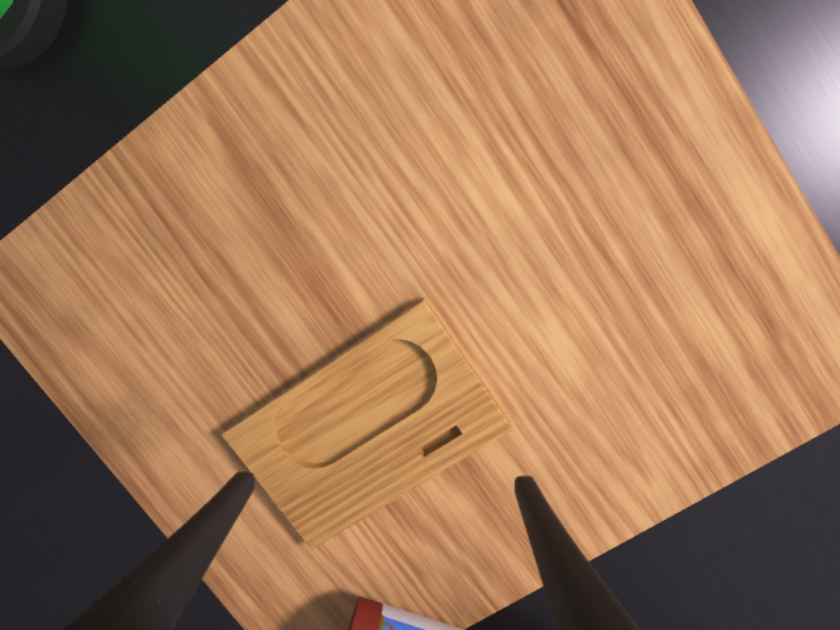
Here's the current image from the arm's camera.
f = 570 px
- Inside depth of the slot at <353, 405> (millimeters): 7 mm
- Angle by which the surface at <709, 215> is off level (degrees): 0°
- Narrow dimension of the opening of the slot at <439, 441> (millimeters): 6 mm
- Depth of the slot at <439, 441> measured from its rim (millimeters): 7 mm
